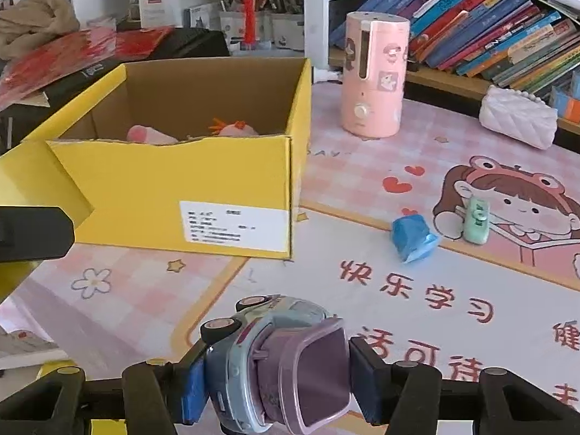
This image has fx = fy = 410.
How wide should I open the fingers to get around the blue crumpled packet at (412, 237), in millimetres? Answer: 36 millimetres
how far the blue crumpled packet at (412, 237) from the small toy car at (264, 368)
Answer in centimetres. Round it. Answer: 27 centimetres
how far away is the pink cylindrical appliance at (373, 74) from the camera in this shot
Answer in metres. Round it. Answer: 0.47 metres
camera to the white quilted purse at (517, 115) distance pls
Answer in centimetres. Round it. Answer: 51 centimetres
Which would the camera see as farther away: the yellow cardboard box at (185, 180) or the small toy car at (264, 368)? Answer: the yellow cardboard box
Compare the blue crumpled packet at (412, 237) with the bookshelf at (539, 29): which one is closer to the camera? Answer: the blue crumpled packet
